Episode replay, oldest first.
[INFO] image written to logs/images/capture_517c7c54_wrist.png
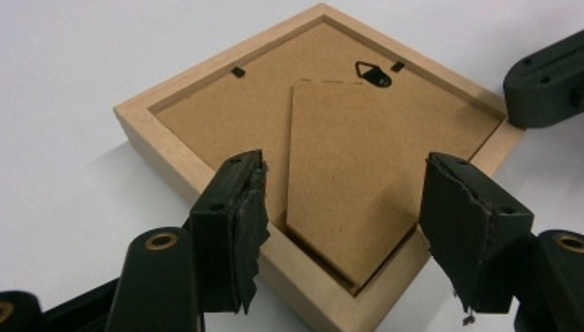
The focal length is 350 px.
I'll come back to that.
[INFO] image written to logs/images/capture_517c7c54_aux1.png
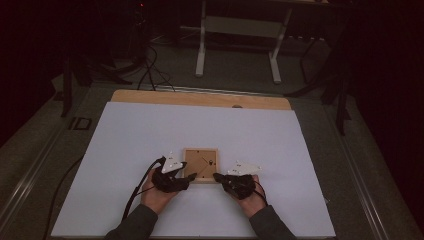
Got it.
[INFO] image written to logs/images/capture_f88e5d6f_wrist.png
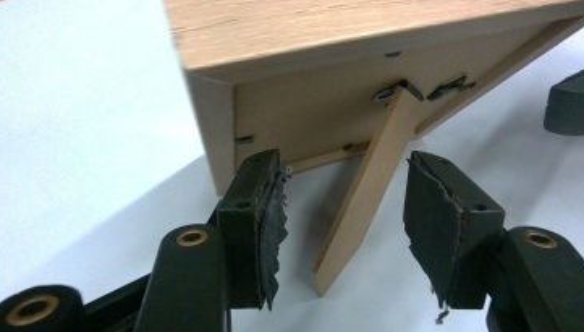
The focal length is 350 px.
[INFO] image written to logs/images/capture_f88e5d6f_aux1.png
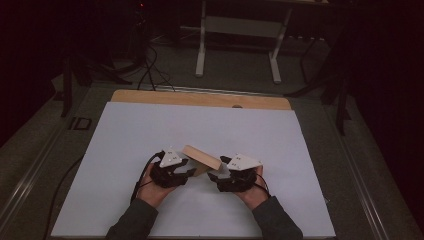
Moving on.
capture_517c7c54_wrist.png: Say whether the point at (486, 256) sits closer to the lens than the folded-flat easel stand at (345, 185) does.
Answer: yes
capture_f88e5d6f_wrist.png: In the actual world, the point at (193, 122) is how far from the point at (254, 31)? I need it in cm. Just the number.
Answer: 14.8
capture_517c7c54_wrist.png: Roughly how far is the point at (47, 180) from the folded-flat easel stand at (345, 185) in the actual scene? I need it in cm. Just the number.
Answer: 12.5
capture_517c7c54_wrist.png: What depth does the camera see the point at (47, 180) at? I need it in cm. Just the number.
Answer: 15.1
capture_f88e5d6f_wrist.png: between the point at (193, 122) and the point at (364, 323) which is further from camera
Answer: point at (193, 122)
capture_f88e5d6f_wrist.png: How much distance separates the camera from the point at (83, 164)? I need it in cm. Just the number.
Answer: 18.5
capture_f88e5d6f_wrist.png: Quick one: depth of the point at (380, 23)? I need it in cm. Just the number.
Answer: 6.8
